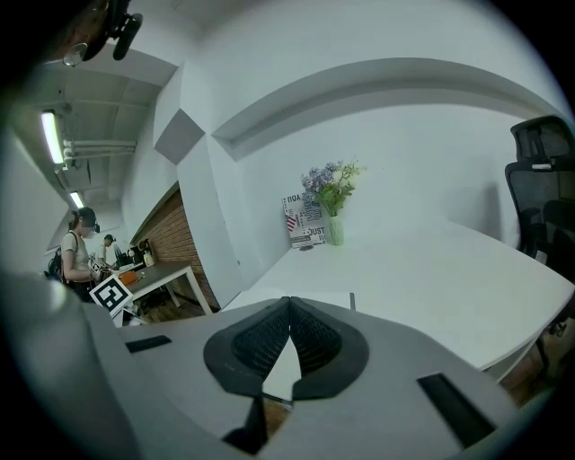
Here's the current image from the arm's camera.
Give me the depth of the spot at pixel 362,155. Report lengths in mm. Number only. 512
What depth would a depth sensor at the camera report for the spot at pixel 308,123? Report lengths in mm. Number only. 557
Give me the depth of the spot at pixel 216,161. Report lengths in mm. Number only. 639
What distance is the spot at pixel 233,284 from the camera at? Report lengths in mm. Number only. 760
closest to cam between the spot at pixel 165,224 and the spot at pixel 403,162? spot at pixel 403,162
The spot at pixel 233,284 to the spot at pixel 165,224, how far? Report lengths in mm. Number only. 1450
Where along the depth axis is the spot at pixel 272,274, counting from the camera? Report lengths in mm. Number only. 447
